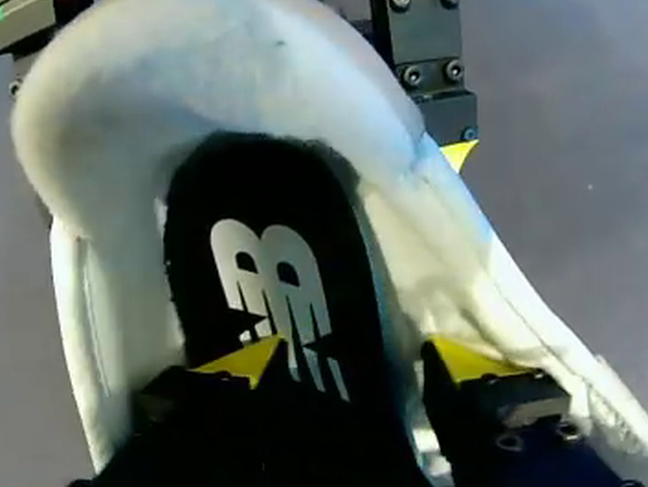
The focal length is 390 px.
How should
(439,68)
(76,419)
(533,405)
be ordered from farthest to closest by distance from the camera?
1. (76,419)
2. (439,68)
3. (533,405)

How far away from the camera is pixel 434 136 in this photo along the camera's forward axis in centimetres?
8.9

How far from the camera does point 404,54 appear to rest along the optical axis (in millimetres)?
82

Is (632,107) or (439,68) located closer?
(439,68)

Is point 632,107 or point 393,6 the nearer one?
point 393,6

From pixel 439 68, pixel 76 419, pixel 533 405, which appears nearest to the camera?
pixel 533 405

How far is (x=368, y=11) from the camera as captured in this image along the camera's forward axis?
151 mm

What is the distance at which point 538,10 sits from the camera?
0.15m

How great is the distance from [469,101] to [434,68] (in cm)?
1.2

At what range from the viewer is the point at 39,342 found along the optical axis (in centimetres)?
14.0

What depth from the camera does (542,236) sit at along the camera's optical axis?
0.15 m

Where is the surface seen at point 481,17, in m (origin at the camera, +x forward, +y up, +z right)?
(0.153, 0.108, 0.076)

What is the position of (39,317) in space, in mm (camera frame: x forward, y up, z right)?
(140, -38, -130)

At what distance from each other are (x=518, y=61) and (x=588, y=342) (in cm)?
14.0

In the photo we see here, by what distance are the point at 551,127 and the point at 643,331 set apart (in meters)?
0.12

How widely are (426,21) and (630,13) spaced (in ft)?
0.70

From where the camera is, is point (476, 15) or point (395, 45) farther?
point (476, 15)

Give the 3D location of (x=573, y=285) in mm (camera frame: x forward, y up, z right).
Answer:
(149, -23, 111)

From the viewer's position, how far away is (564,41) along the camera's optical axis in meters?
0.15

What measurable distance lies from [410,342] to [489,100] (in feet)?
0.38

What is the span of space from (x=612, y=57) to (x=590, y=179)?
0.270 feet

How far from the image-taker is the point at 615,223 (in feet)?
0.50

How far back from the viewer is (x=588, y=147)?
0.501 feet
